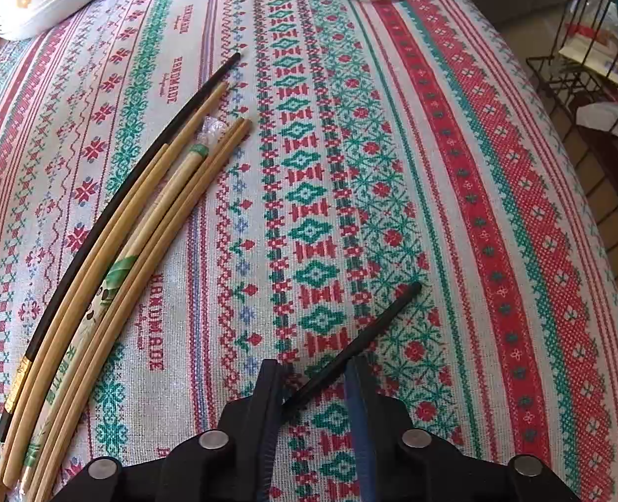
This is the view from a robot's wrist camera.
- The lone black chopstick @ 361,334 is how far from the camera?
A) 13 cm
B) 25 cm
C) 51 cm
- A
- Tell me the distance from the viewpoint to the spot at pixel 125,7.
A) 12 cm
B) 24 cm
- B
- Find which of the spot at pixel 63,450 and the spot at pixel 560,142 lies farther from the camera.
A) the spot at pixel 63,450
B) the spot at pixel 560,142
- B
- Guess how far the spot at pixel 335,180 is from the lens.
A) 7 cm
B) 3 cm
C) 15 cm
- C
- what depth is the spot at pixel 272,412 at
A) 5 cm
B) 17 cm
C) 30 cm
D) 9 cm
- D
- How far back from the lens is the spot at pixel 361,378?
A) 20 cm
B) 41 cm
C) 10 cm
- C
- distance from camera to the spot at pixel 553,435?
A) 10 cm
B) 21 cm
- A
- How far is the spot at pixel 125,7 away from the lone black chopstick @ 361,334?
A) 18 cm
B) 33 cm
C) 60 cm
- B
